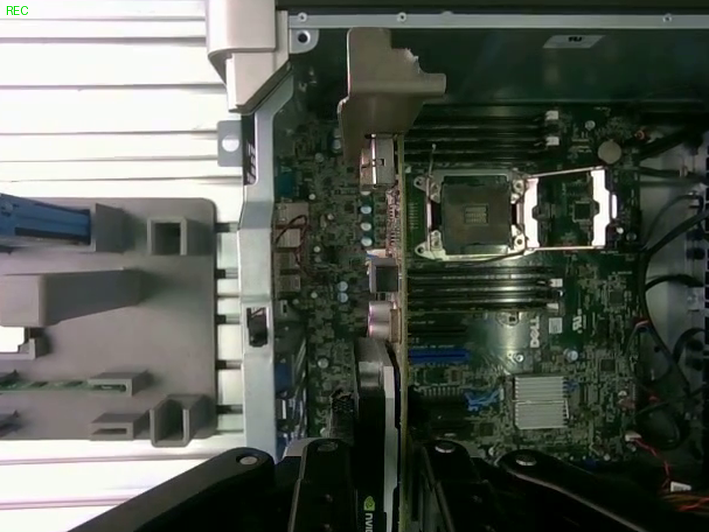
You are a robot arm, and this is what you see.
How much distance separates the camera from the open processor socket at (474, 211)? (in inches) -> 15.1in
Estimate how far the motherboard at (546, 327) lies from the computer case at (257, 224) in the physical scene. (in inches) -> 10.7in
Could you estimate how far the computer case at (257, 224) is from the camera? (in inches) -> 9.2in
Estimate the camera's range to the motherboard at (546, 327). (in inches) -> 15.3in
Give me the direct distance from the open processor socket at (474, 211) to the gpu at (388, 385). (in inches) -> 10.9in
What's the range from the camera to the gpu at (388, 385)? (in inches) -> 5.2in
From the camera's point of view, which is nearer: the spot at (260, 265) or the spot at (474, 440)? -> The spot at (260, 265)
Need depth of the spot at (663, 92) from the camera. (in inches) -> 14.3in
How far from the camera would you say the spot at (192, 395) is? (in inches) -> 15.5in
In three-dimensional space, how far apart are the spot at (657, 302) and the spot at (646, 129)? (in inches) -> 6.1in
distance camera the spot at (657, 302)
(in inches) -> 15.9in
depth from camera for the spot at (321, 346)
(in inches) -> 15.1in
